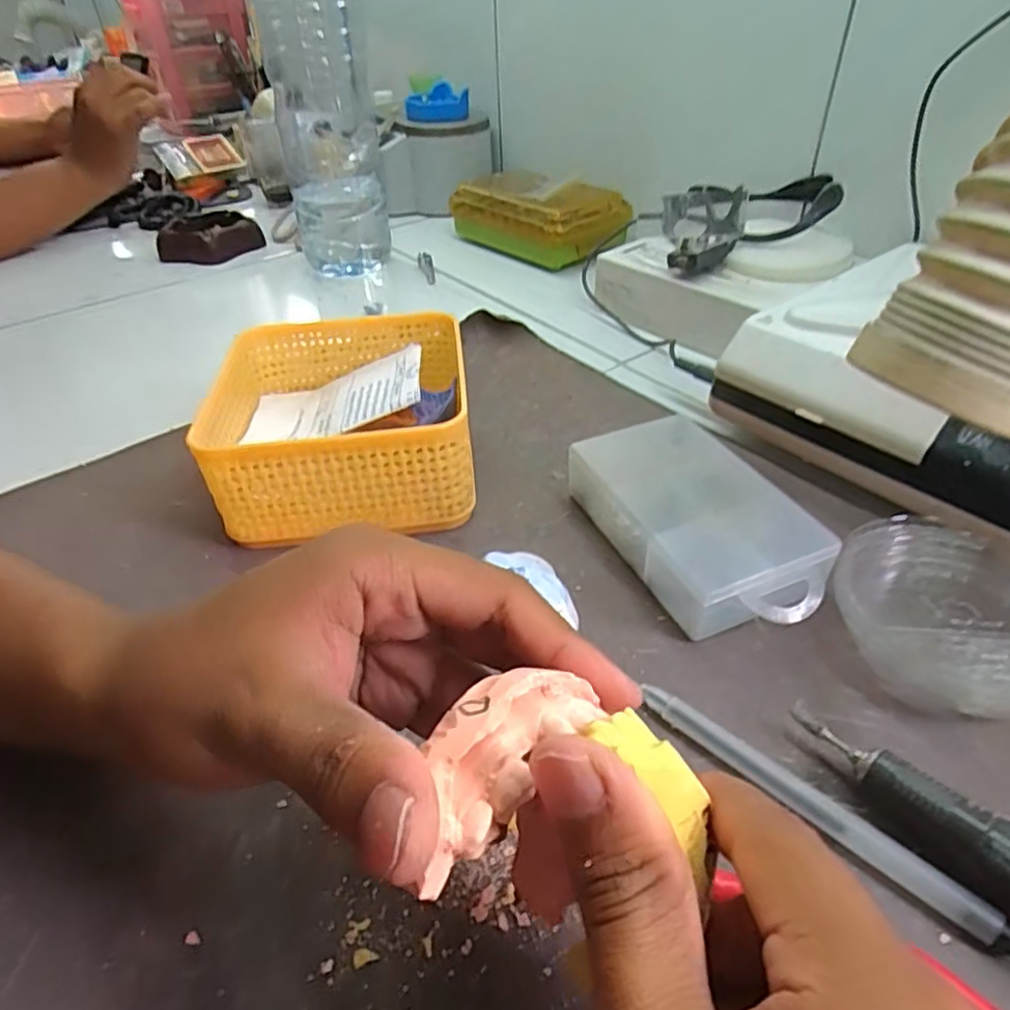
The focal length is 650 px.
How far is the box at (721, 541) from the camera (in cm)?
30.9
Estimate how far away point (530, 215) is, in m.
0.620
